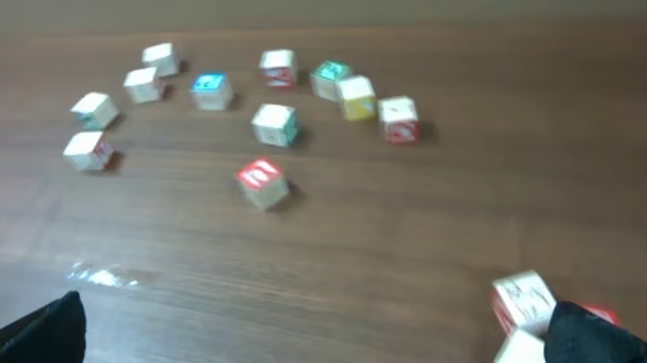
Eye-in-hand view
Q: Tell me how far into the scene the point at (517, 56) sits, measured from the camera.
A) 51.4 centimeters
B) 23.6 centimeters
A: A
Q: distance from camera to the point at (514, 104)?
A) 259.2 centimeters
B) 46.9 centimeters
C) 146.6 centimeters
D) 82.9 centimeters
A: B
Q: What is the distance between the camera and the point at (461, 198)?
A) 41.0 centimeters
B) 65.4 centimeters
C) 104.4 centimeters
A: A
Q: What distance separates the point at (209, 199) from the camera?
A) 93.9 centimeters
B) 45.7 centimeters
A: B
